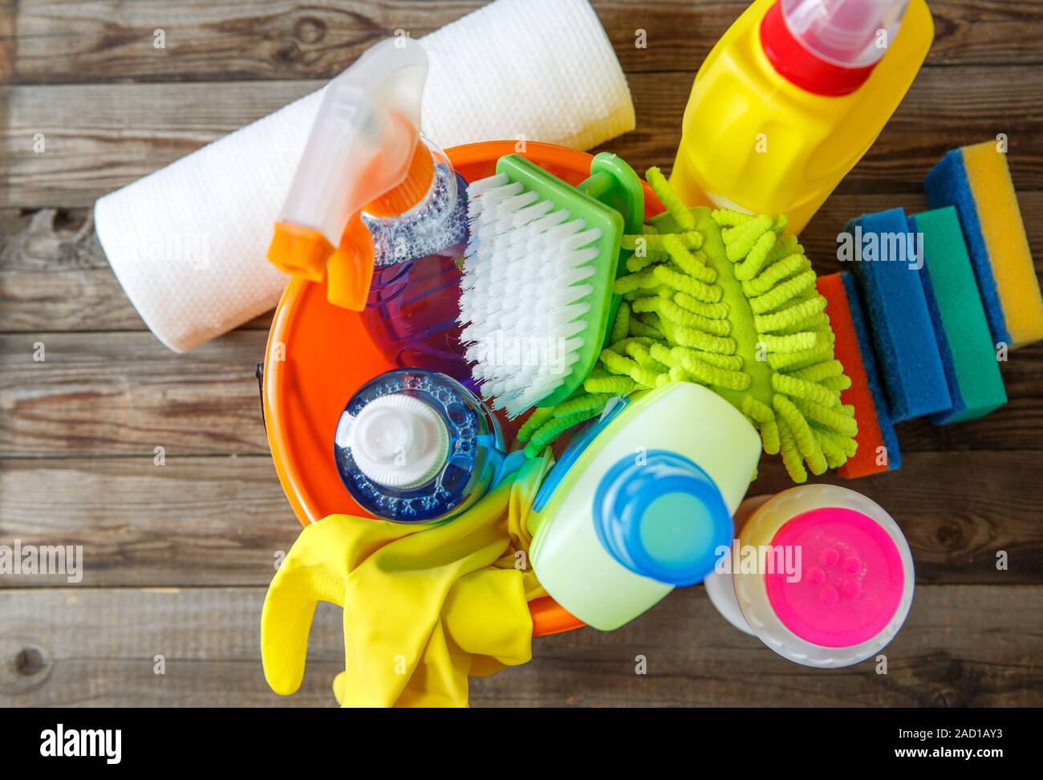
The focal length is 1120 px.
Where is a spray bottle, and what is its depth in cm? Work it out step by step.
Location: (381, 213)
Endpoints: (355, 62), (406, 363)
Size in pixels = √((406 - 355)² + (363 - 62)²) = 305 px
True size ≈ 15.2 cm
Distance = focal length · true size / size in pixels = 1120 · 15.2 / 305 = 55.8 cm
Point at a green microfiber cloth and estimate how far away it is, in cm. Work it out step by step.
Location: (722, 334)
Endpoints: (618, 281), (854, 412)
Size in pixels = √((854 - 618)² + (412 - 281)²) = 270 px
True size ≈ 14.6 cm
Distance = focal length · true size / size in pixels = 1120 · 14.6 / 270 = 60.6 cm
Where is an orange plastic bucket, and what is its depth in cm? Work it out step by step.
Location: (350, 362)
Endpoints: (287, 495), (500, 141)
Size in pixels = √((500 - 287)² + (495 - 141)²) = 413 px
True size ≈ 26.7 cm
Distance = focal length · true size / size in pixels = 1120 · 26.7 / 413 = 72.4 cm
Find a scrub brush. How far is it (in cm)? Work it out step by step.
Location: (543, 275)
Endpoints: (508, 415), (595, 156)
Size in pixels = √((595 - 508)² + (415 - 156)²) = 273 px
True size ≈ 14.9 cm
Distance = focal length · true size / size in pixels = 1120 · 14.9 / 273 = 61.1 cm
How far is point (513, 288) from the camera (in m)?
0.61
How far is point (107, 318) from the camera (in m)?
0.90
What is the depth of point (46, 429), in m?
0.90
